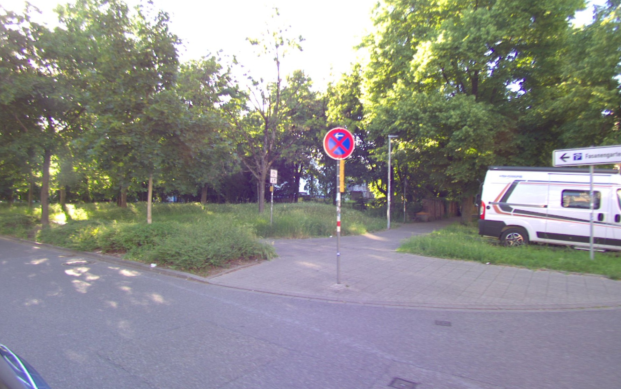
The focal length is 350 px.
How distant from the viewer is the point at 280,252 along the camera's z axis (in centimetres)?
1032

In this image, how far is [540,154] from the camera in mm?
18862

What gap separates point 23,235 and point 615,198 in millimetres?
21709

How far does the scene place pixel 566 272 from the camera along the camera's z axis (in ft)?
25.9

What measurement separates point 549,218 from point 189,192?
11.1 meters

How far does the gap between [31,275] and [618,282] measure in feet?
40.6

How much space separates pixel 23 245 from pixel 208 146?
29.3ft

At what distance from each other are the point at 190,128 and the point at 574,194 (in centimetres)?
1165

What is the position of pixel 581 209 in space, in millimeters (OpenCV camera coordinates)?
(7751, 416, 10162)

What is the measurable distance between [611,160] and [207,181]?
11.0 metres

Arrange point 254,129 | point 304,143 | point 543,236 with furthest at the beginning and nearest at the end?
point 304,143 > point 254,129 > point 543,236

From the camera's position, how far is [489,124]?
56.3ft

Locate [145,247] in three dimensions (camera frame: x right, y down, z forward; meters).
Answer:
(-4.65, 1.44, 9.72)

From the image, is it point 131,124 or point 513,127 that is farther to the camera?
point 513,127

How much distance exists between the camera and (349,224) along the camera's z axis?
16592mm

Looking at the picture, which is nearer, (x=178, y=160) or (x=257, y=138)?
(x=178, y=160)

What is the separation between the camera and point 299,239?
13.8 metres

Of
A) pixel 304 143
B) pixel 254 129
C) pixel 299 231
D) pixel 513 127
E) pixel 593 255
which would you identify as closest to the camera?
pixel 593 255

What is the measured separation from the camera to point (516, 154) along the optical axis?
17.7 metres

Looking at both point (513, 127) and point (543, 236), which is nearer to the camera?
point (543, 236)

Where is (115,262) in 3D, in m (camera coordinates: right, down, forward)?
(-5.19, 1.75, 9.13)

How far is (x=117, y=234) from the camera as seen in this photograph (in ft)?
33.5

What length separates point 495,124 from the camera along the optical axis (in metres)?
17.1
